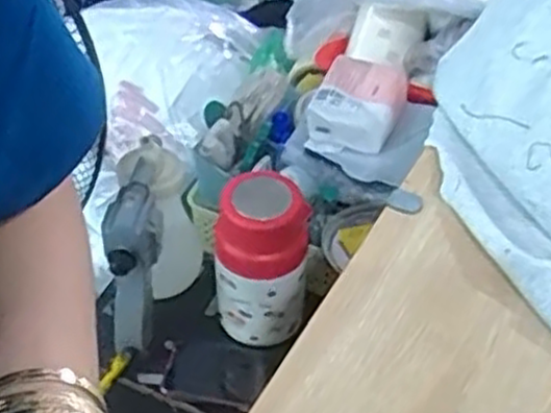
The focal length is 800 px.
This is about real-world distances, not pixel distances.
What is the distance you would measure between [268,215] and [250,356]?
214mm

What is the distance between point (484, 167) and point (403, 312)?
0.503ft

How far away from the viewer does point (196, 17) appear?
160.6cm

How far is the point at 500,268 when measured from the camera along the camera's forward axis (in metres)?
0.51

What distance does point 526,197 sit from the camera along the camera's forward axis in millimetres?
537

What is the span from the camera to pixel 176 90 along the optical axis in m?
1.39

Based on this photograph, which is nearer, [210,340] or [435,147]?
[435,147]

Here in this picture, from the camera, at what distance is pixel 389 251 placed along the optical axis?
533 mm

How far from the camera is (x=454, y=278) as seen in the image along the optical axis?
20.28 inches

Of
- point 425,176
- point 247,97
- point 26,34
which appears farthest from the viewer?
point 247,97

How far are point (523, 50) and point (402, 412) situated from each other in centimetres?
30.3

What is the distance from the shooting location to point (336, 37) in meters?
1.12

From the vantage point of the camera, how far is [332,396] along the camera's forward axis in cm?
44.9

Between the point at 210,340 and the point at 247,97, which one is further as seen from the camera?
the point at 247,97

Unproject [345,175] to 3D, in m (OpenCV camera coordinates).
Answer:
(0.082, -0.036, 0.943)

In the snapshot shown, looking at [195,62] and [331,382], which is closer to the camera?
[331,382]

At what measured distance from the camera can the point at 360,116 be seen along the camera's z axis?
94.2 centimetres

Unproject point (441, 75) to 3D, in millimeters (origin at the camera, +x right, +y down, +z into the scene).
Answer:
(136, -107, 666)

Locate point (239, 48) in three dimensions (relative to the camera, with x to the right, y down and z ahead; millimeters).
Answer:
(-70, -303, 1559)

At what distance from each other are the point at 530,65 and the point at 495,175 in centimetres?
8.7

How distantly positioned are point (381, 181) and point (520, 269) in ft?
1.39

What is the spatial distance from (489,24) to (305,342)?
314 mm

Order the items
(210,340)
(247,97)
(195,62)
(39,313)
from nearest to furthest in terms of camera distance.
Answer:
1. (39,313)
2. (210,340)
3. (247,97)
4. (195,62)
